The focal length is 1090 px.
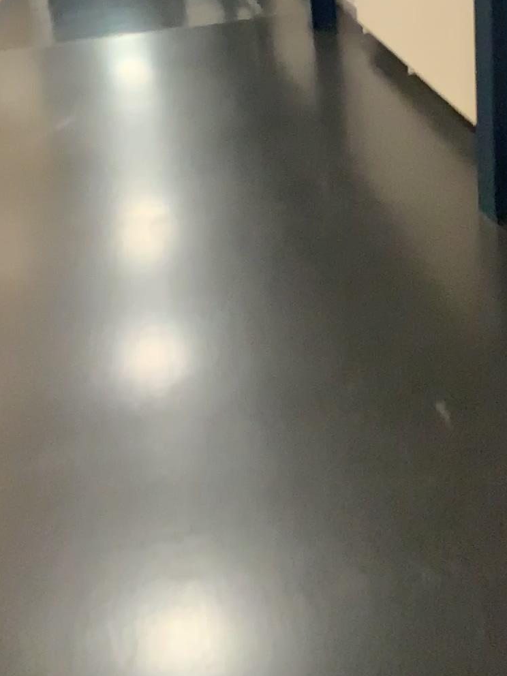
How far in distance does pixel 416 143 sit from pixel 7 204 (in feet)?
5.32

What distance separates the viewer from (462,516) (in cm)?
221

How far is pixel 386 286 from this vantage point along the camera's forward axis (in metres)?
3.19

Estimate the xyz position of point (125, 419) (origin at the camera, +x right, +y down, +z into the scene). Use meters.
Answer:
(-0.31, 0.20, 2.68)

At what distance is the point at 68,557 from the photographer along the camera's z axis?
2243 millimetres

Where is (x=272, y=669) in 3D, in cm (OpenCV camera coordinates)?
(3, 55, 193)

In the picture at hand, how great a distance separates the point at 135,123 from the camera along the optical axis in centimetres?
487

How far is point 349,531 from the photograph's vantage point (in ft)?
7.27

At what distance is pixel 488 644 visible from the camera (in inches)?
75.9

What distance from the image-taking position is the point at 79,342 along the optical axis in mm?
3069

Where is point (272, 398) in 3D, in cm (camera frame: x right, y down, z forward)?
(5, 15, 270)

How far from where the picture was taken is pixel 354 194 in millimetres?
3849

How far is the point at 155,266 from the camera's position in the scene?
3470 millimetres
